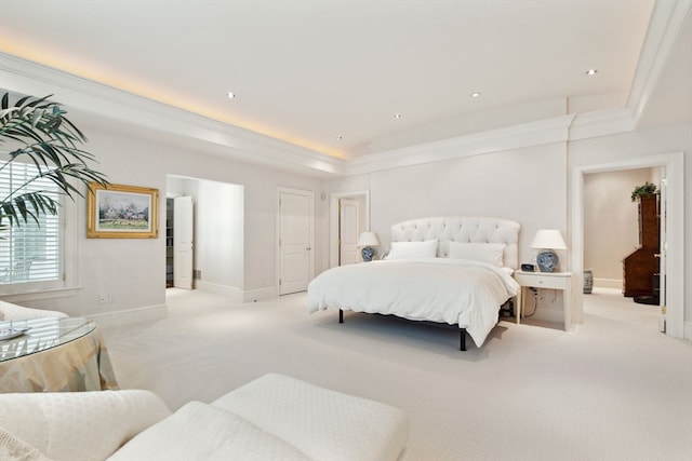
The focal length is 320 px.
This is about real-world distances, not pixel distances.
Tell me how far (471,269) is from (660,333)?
7.50ft

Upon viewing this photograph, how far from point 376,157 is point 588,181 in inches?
188

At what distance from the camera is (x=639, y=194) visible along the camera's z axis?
5785 mm

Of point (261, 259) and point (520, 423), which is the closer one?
point (520, 423)

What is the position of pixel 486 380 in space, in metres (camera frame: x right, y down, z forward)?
(1.09, 1.17, 2.51)

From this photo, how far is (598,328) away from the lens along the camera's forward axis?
155 inches

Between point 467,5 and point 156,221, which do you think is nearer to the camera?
point 467,5

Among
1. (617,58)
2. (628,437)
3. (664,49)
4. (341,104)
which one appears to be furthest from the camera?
(341,104)

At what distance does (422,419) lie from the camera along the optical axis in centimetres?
199

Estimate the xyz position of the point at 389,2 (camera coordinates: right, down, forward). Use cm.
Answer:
(34, -178, 252)

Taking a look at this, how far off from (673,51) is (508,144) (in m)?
2.46

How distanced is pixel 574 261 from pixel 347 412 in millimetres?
4254

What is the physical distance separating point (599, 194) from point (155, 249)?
8487 mm

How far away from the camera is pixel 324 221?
7070mm

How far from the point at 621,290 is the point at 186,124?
8347 mm

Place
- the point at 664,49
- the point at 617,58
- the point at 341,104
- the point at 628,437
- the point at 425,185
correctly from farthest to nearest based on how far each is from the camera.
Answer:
1. the point at 425,185
2. the point at 341,104
3. the point at 617,58
4. the point at 664,49
5. the point at 628,437

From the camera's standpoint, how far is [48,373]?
171cm

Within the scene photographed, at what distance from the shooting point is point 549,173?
442 cm

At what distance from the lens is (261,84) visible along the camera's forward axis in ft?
12.6

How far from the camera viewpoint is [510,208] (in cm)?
473

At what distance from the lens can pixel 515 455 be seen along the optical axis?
1.66 m

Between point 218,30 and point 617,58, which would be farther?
point 617,58

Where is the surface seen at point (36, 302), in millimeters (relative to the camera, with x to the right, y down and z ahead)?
(-3351, 784, 3496)
